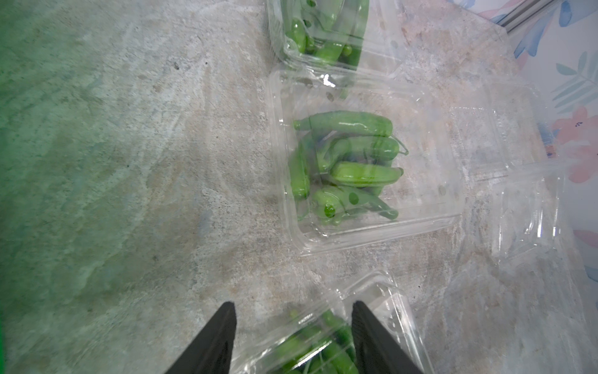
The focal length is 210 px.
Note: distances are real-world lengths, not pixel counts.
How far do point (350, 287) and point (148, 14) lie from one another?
30.1 centimetres

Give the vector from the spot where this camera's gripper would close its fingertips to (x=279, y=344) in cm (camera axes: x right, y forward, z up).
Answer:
(-1.2, 7.5, -6.7)

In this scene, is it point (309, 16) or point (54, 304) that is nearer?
point (54, 304)

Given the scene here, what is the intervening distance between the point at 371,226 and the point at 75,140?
0.863 ft

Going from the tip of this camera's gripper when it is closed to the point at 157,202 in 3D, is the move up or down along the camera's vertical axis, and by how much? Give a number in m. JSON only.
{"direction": "up", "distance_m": 0.042}

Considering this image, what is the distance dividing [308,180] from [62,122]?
7.12 inches

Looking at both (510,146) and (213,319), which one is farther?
(510,146)

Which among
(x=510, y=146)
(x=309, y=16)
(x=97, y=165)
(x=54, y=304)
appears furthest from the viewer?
(x=510, y=146)

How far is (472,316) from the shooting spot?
0.260 metres

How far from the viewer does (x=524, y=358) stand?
11.08 inches

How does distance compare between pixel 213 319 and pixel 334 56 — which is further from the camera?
pixel 334 56

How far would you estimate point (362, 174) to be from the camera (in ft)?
0.610

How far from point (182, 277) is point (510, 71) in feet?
2.306

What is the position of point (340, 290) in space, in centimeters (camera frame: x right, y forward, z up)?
(4.5, 20.0, -9.0)

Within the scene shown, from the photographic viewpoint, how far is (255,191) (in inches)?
7.47

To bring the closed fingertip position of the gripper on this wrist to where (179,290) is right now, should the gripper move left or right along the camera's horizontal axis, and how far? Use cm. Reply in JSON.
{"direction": "left", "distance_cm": 8.4}

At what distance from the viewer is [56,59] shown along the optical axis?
15.4 cm

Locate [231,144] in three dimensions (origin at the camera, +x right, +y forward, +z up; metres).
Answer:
(-0.057, 0.190, 0.040)

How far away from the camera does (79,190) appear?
5.67 inches

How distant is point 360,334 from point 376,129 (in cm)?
17.2

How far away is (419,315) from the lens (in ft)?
0.752

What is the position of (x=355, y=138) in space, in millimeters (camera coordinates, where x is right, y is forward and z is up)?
(56, 193, 45)

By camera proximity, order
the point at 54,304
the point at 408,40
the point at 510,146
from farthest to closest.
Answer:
1. the point at 510,146
2. the point at 408,40
3. the point at 54,304

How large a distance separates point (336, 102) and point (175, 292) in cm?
23.6

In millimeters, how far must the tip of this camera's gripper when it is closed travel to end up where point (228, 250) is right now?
93

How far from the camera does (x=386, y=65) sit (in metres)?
0.297

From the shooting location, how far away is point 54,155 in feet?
0.468
